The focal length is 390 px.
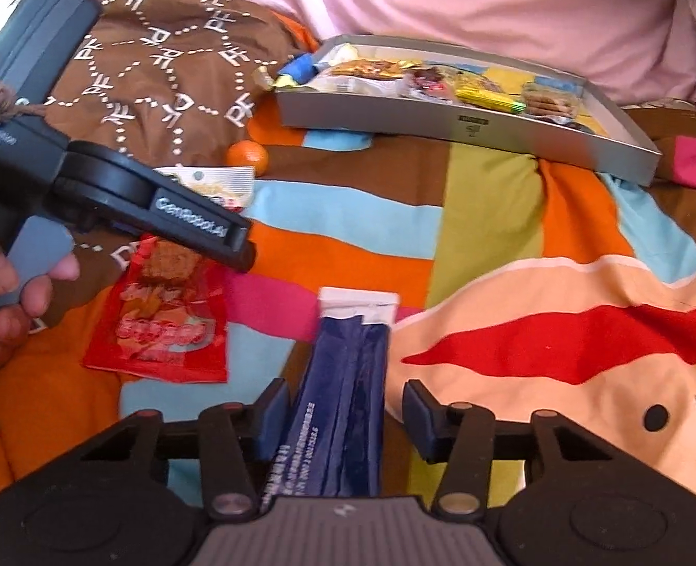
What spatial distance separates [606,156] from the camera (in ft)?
0.86

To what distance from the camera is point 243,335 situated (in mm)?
195

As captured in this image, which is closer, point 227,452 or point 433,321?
point 227,452

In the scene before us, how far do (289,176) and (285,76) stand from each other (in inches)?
4.34

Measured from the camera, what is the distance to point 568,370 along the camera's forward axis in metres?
0.18

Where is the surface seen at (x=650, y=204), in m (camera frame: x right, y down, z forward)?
(0.265, -0.071, 0.259)

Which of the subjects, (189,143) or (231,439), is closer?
(231,439)

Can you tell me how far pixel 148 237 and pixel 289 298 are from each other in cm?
10.4

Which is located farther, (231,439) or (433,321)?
(433,321)

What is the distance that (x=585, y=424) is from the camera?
15.2cm

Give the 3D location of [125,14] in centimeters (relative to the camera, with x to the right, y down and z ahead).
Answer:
(-23.3, -28.7, 28.6)

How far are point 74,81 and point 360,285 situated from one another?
1.137ft

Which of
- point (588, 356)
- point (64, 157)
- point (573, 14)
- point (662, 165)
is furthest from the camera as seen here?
point (573, 14)

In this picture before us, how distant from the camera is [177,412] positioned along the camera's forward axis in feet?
0.49

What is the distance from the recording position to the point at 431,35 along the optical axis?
16.97 inches

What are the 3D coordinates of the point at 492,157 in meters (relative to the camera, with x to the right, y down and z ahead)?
(0.113, -0.099, 0.277)

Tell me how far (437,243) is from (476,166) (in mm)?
77

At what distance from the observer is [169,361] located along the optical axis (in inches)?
6.71

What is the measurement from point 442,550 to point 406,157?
277 millimetres

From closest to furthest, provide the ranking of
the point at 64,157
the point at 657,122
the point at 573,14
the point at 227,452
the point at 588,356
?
1. the point at 227,452
2. the point at 64,157
3. the point at 588,356
4. the point at 657,122
5. the point at 573,14

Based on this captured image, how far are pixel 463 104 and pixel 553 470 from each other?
29.9 centimetres

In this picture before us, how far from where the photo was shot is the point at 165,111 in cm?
28.2

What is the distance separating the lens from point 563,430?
7.6cm
